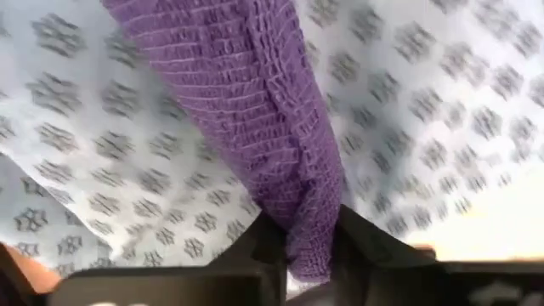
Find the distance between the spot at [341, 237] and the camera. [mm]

77

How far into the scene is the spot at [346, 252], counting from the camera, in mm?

72

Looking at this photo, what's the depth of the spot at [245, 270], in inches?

1.4

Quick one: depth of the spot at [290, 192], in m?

0.086

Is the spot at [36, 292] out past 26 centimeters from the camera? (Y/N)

N

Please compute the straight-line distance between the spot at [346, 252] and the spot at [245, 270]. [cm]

4.5

